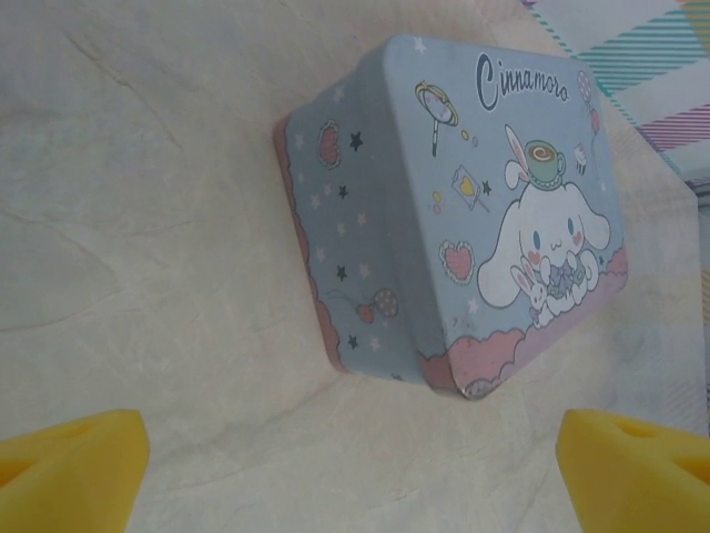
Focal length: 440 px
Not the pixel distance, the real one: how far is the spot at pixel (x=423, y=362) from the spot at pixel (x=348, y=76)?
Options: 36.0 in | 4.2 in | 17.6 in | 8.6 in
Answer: 4.2 in
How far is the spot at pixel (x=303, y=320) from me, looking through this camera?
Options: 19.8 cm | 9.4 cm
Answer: 19.8 cm
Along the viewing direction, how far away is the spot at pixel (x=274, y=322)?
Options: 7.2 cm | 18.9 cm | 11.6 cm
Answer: 18.9 cm
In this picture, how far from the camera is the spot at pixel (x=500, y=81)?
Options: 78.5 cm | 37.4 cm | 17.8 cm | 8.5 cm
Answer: 17.8 cm
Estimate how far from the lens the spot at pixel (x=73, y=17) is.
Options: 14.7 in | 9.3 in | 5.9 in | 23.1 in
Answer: 5.9 in
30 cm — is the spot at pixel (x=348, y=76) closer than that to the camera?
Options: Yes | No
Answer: Yes
